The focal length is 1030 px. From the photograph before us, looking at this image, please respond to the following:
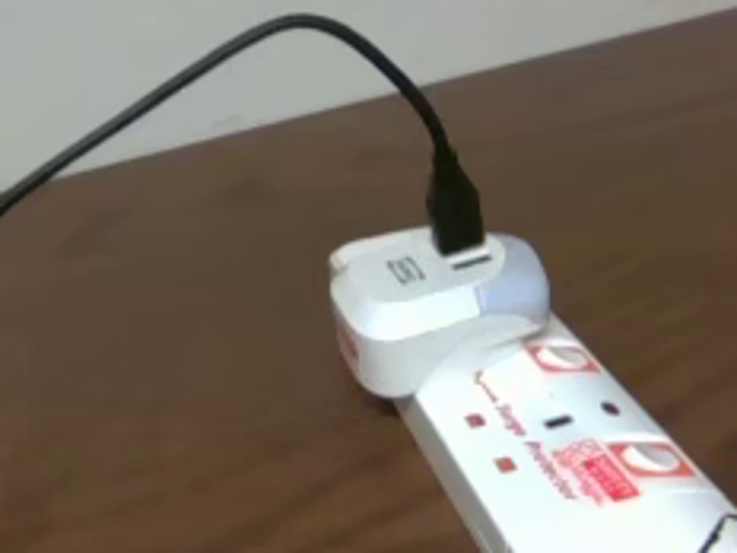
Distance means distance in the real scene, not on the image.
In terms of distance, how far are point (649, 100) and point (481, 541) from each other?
1.130ft

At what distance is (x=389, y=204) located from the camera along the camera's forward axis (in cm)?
52.4

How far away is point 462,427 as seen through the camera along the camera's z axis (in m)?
0.339

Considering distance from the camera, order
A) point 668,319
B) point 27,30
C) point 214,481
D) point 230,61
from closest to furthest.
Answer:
point 214,481 < point 668,319 < point 27,30 < point 230,61

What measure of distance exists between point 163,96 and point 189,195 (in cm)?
6.7

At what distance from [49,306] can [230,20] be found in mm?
215

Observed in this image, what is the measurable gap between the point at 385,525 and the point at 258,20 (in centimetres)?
35.9

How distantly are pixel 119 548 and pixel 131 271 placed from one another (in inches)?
7.38

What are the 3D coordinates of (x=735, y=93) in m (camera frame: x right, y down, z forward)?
(0.189, -0.096, 0.590)

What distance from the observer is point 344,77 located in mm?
638

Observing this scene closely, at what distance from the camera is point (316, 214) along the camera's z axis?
1.727ft

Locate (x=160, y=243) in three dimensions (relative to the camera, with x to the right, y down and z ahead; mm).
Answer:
(-107, -17, 519)

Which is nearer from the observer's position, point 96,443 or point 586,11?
point 96,443

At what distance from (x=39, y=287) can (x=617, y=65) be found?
0.362 metres

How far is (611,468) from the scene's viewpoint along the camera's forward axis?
316 mm

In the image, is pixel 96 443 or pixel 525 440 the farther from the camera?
pixel 96 443

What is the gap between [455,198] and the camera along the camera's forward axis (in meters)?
0.356

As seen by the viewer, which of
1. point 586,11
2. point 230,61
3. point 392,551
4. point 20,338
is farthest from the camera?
point 586,11

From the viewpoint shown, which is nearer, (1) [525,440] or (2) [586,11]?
(1) [525,440]

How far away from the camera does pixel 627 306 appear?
434 mm

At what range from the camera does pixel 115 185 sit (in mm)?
583

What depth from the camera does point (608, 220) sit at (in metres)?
0.492

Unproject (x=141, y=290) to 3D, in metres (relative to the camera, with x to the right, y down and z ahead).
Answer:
(-0.108, 0.007, 0.481)
